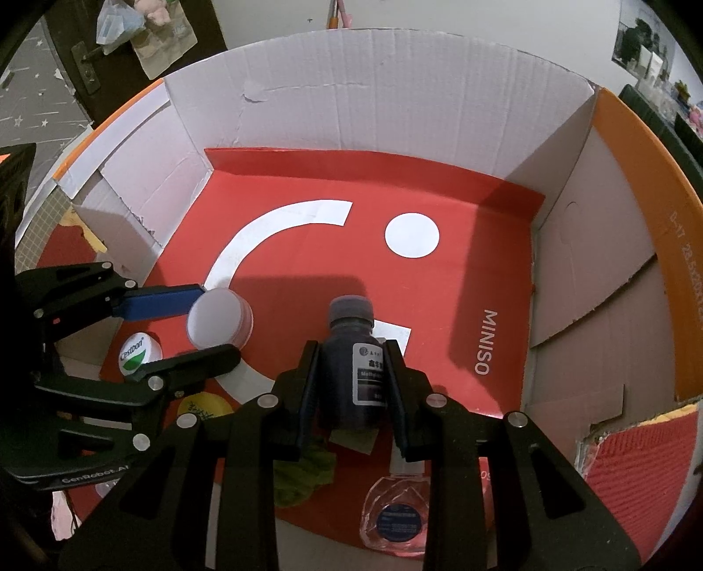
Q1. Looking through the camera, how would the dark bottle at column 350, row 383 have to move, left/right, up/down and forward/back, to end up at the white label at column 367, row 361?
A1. right by 0.7 centimetres, then up by 0.7 centimetres, then forward by 0.5 centimetres

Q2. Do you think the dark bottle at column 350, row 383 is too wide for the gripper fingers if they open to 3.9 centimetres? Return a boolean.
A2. false

